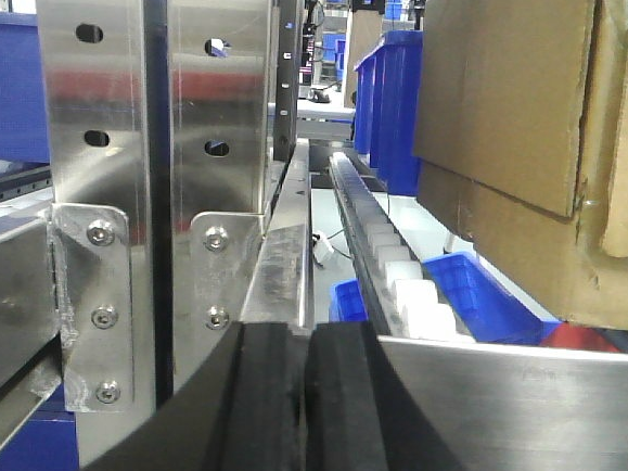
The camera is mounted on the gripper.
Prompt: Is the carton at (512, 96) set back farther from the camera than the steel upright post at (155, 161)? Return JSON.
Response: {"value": true}

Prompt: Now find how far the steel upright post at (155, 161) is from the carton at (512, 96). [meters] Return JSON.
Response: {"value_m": 0.199}

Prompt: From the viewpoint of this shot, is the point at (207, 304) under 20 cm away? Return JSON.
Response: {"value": false}

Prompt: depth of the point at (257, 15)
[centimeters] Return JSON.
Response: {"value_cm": 24.7}

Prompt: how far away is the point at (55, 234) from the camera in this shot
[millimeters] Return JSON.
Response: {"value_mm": 275}

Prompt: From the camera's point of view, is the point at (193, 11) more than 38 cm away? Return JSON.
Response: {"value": false}

